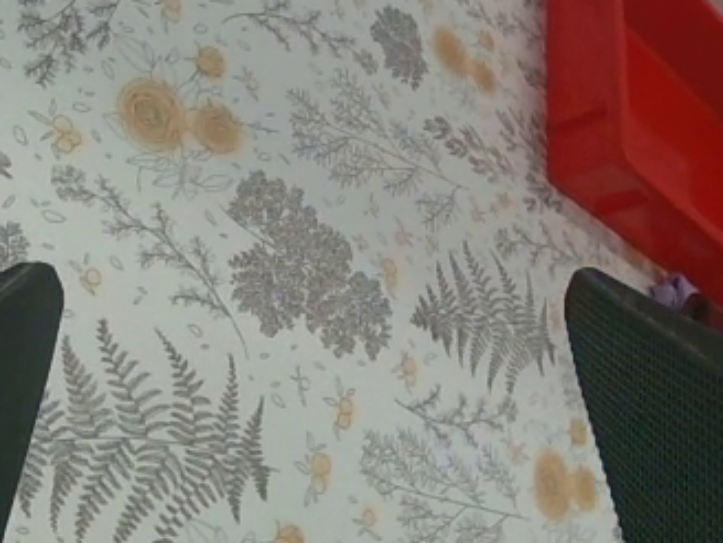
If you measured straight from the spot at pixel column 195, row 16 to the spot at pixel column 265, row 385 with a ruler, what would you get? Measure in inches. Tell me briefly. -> Close to 7.9 inches.
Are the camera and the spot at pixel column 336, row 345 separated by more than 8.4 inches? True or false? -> True
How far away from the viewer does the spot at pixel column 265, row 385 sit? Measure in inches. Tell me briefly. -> Depth: 17.4 inches.
